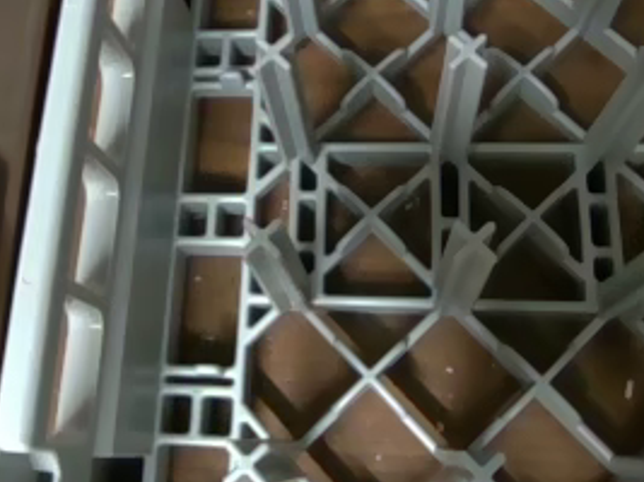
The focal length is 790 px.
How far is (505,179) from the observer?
0.914ft

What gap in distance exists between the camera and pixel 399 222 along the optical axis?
0.278 m

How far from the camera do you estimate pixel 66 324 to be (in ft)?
0.670

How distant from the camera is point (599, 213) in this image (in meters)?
0.273

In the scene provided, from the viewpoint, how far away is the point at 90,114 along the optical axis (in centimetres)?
21.4

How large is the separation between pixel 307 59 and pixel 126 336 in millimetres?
129

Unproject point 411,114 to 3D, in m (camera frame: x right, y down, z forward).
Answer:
(0.032, -0.047, 0.286)

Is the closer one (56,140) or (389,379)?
(56,140)

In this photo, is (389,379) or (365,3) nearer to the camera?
(389,379)

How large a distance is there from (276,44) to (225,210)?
0.230 ft

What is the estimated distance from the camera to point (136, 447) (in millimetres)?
246

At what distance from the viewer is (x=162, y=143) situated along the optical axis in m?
0.269

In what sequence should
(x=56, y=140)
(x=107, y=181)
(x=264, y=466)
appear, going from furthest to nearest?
(x=264, y=466), (x=107, y=181), (x=56, y=140)

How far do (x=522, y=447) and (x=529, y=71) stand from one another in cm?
12.9

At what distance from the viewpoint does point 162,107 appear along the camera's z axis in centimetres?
26.9

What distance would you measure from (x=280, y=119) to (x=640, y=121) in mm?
111

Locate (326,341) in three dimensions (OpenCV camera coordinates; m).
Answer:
(0.001, 0.034, 0.275)

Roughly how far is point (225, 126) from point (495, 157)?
10.2 centimetres

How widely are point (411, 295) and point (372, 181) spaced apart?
0.043 m

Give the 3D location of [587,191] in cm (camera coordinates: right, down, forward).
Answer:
(9.1, -1.8, 27.3)

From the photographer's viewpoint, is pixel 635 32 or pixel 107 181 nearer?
pixel 107 181

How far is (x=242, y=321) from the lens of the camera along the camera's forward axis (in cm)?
27.4

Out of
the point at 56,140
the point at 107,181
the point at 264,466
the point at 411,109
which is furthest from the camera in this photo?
the point at 411,109
